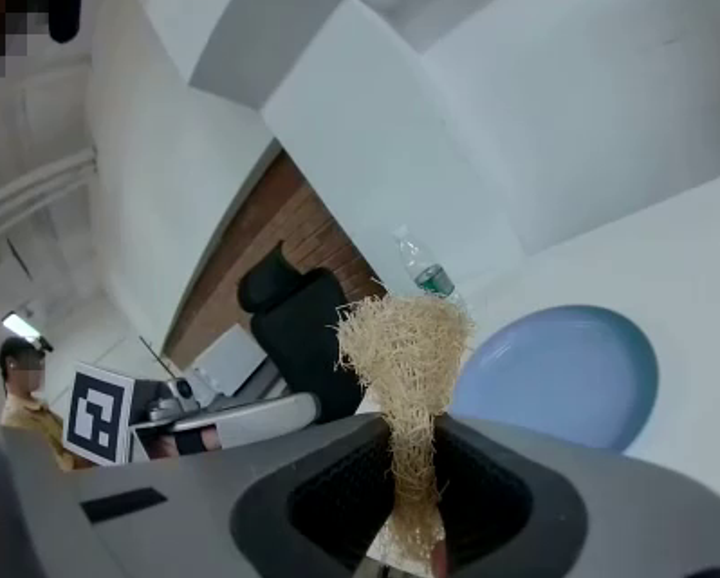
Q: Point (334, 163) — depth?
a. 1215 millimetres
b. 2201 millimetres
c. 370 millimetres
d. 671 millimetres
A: d.
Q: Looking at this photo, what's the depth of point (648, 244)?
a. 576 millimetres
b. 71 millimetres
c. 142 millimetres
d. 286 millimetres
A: d.
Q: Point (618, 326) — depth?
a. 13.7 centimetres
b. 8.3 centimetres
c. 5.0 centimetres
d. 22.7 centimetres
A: d.
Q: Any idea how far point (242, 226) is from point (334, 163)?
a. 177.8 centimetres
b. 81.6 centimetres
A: b.
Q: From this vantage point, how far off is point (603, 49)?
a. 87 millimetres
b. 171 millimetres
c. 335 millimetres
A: c.
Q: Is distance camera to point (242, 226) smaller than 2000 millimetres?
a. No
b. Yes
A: b.
